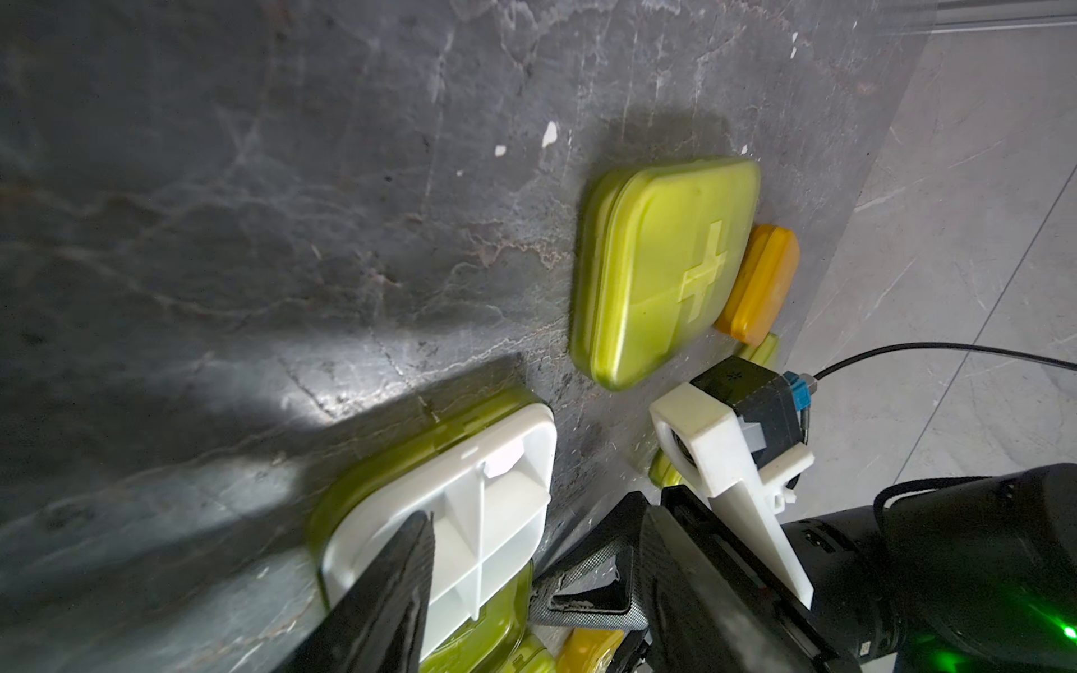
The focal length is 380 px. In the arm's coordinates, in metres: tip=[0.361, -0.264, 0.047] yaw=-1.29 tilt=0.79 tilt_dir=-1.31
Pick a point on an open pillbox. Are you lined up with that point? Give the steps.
Open pillbox: at (465, 512)
Where the gripper would land if lowered vertically: (494, 492)
Gap right in the picture ≈ -0.011 m
Gap up in the picture ≈ 0.003 m
Picture right, in the arm's axes = (cos(yaw), sin(yaw)) = (cos(-1.29), sin(-1.29)) = (0.277, -0.961)
Picture up, in the arm's axes = (-sin(yaw), cos(yaw)) = (0.961, 0.277)
Move = gap right * picture right + gap up * picture up = -0.011 * (0.277, -0.961) + 0.003 * (0.961, 0.277) = (0.000, 0.011) m
Goal = tip + move = (0.361, -0.264) + (0.000, 0.011) = (0.361, -0.253) m
Distance to move = sqrt(0.000^2 + 0.011^2) = 0.011 m
Lined up (within 0.02 m)? 0.011 < 0.02, so yes
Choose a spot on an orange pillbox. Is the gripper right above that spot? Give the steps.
Orange pillbox: at (756, 286)
Where the gripper would land if lowered vertically: (494, 492)
Gap right in the picture ≈ 0.203 m
Gap up in the picture ≈ 0.000 m
Picture right, in the arm's axes = (cos(yaw), sin(yaw)) = (cos(-1.29), sin(-1.29)) = (0.277, -0.961)
Picture up, in the arm's axes = (-sin(yaw), cos(yaw)) = (0.961, 0.277)
Move = gap right * picture right + gap up * picture up = 0.203 * (0.277, -0.961) + 0.000 * (0.961, 0.277) = (0.056, -0.195) m
Goal = tip + move = (0.361, -0.264) + (0.056, -0.195) = (0.417, -0.459) m
Distance to move = sqrt(0.056^2 + (-0.195)^2) = 0.203 m
Lined up (within 0.02 m)? 0.203 >= 0.02, so no
